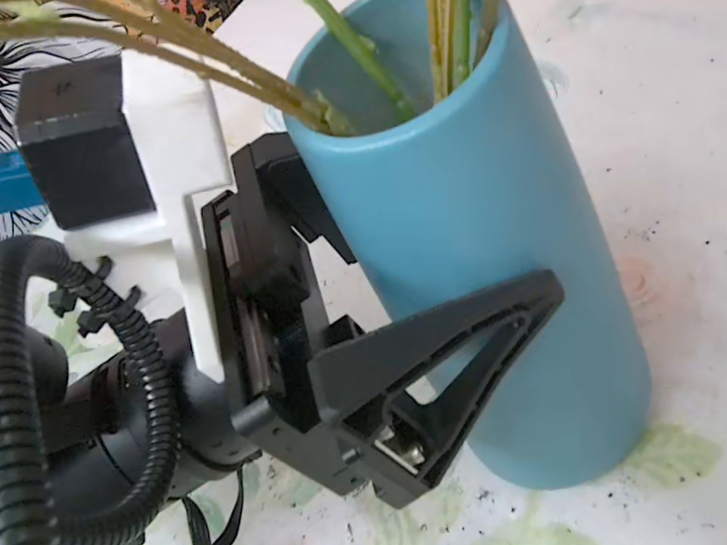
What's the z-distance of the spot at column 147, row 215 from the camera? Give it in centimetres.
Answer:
18.4 centimeters
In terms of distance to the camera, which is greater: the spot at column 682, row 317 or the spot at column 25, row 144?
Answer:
The spot at column 682, row 317
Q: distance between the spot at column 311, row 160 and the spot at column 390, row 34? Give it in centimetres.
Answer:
5.2 centimeters
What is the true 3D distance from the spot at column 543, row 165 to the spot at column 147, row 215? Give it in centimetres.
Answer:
11.4 centimeters
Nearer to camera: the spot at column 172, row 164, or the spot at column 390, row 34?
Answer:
The spot at column 172, row 164
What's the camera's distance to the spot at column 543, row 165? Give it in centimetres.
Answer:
19.8 centimeters
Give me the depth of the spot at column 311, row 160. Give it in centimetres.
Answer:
19.4 centimeters
